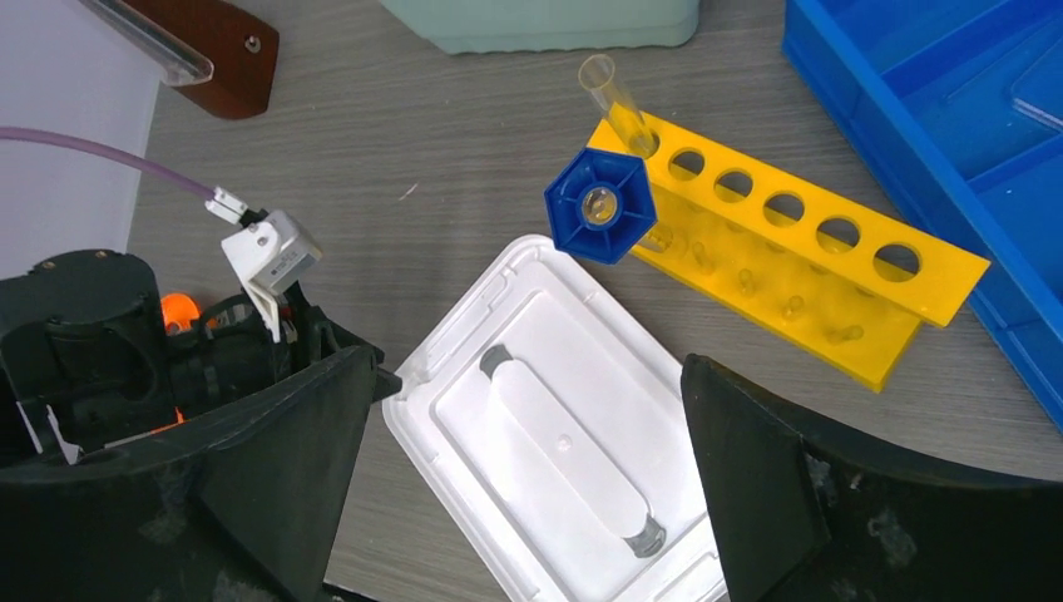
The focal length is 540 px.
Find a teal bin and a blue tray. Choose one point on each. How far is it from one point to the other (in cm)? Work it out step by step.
Teal bin: at (470, 25), depth ≈ 45.6 cm
Blue tray: at (932, 74), depth ≈ 35.3 cm
Offset in the image plane ≈ 32.7 cm
Depth offset = 45.6 - 35.3 = 10.3 cm
Straight-line distance = sqrt(offset in the image plane^2 + depth offset^2) = sqrt(32.7^2 + 10.3^2) = 34.3 cm
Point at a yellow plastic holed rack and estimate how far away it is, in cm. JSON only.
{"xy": [821, 260], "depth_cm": 29.6}
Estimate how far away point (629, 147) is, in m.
0.332
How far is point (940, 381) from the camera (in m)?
0.343
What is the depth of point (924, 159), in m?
0.290
